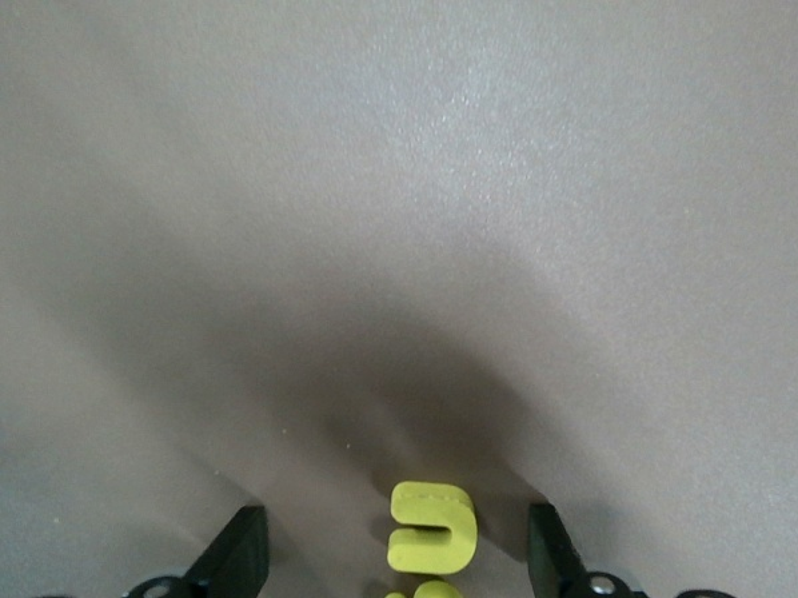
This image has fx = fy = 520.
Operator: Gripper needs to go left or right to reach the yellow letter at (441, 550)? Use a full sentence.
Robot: The lateral correction needed for the yellow letter at (441, 550) is to the right.
